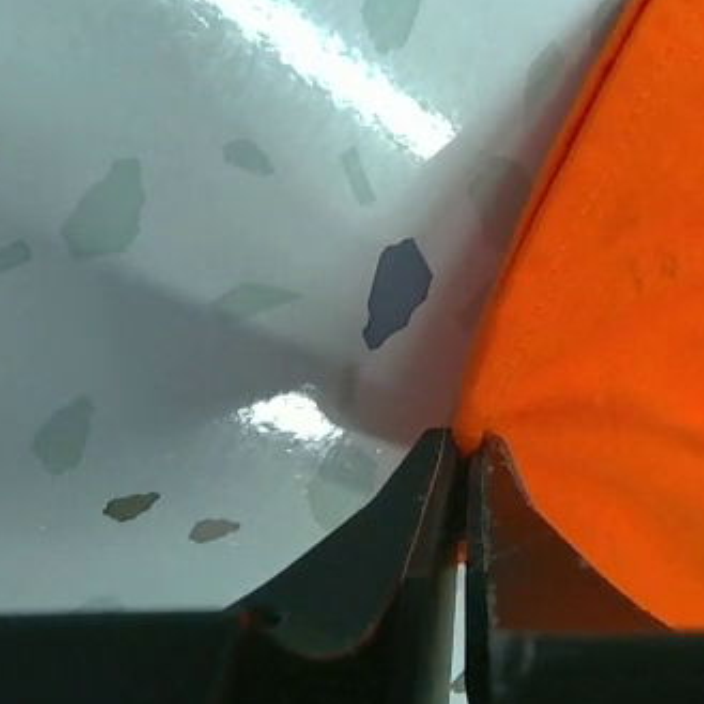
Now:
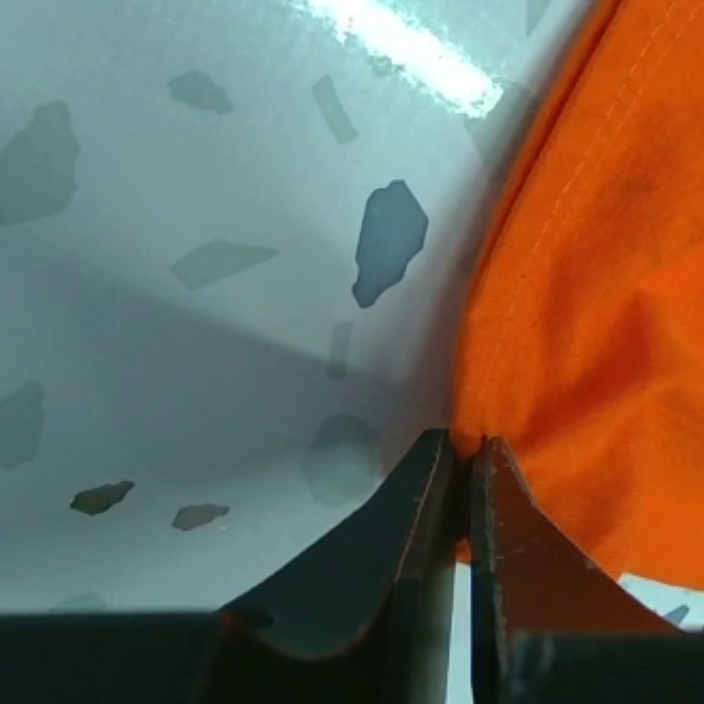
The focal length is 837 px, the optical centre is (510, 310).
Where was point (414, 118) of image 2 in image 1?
[424, 186]
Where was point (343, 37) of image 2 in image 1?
[369, 117]
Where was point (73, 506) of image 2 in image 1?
[106, 512]
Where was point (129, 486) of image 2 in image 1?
[155, 498]
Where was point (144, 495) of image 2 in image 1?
[167, 507]
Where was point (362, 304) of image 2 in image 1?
[371, 346]
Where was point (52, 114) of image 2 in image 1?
[126, 168]
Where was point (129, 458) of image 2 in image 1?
[158, 472]
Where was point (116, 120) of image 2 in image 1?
[177, 176]
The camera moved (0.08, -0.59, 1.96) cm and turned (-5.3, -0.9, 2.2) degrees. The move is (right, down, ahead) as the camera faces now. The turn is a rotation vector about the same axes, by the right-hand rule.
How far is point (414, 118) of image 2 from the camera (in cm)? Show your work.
Same point in image 1: (424, 186)
Lens distortion: small
Corrected for the turn = (424, 186) rotated by (5.3, 0.9, -2.2) degrees = (430, 109)
Disparity in x = 430 - 414 = 16 px
Pixels from centre = 430 - 510 = -80 px
Depth = (focal length * move right - pixels from centre * move ahead) / disparity = (837 * 0.08 - (-80) * 1.96) / 16 = (66.96 - (-156.8)) / 16 = 223.76 / 16 = 14.0 cm
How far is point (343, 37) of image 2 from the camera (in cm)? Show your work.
Same point in image 1: (369, 117)
Lens distortion: small
Corrected for the turn = (369, 117) rotated by (5.3, 0.9, -2.2) degrees = (370, 40)
Disparity in x = 370 - 343 = 27 px
Pixels from centre = 370 - 510 = -140 px
Depth = (focal length * move right - pixels from centre * move ahead) / disparity = (837 * 0.08 - (-140) * 1.96) / 27 = (66.96 - (-274.4)) / 27 = 341.36 / 27 = 12.6 cm
